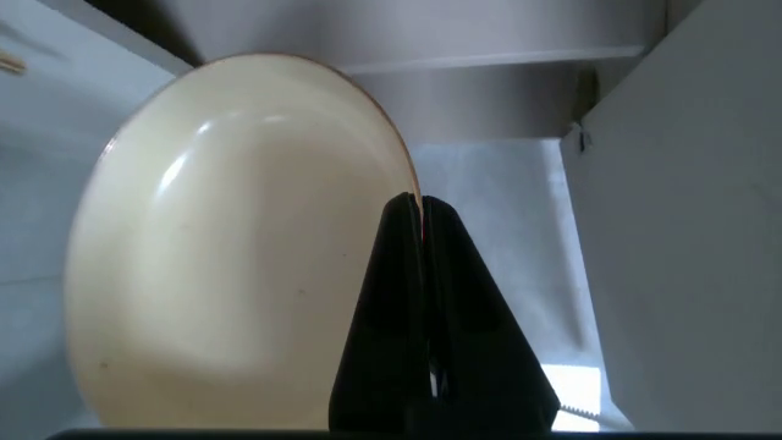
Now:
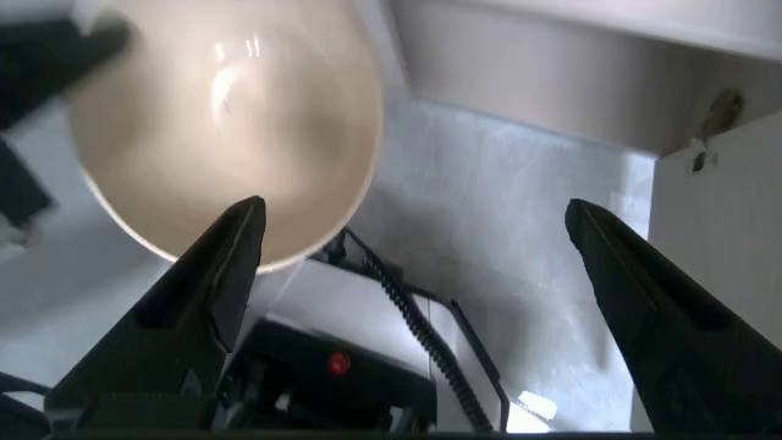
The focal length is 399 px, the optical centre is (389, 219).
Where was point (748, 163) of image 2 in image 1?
[610, 135]
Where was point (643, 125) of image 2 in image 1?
[535, 114]
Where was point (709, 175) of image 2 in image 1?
[593, 152]
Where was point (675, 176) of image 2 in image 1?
[572, 157]
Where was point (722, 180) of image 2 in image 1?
[600, 154]
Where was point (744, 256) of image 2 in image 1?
[631, 221]
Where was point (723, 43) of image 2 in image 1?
[525, 53]
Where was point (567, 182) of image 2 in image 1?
[495, 181]
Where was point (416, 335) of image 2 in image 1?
hidden
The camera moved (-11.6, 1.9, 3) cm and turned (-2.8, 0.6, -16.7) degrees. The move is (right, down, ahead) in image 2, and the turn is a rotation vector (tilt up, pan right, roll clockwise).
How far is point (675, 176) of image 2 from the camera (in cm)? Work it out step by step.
Same point in image 1: (572, 157)
Lens distortion: small
Without the rotation = (572, 157) rotated by (2.8, -0.6, 16.7) degrees = (581, 192)
Shift in x = 581 - 675 = -94 px
Pixels from centre = 581 - 389 = 192 px
Depth = (focal length * move right - pixels from centre * move ahead) / shift = (399 * (-11.6) - 192 * 3) / (-94) = (-4628.4 - 576) / (-94) = -5204.4 / (-94) = 55.4 cm
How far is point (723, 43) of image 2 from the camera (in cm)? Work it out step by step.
Same point in image 1: (525, 53)
Lens distortion: small
Without the rotation = (525, 53) rotated by (2.8, -0.6, 16.7) degrees = (568, 77)
Shift in x = 568 - 723 = -155 px
Pixels from centre = 568 - 389 = 179 px
Depth = (focal length * move right - pixels from centre * move ahead) / shift = (399 * (-11.6) - 179 * 3) / (-155) = (-4628.4 - 537) / (-155) = -5165.4 / (-155) = 33.3 cm
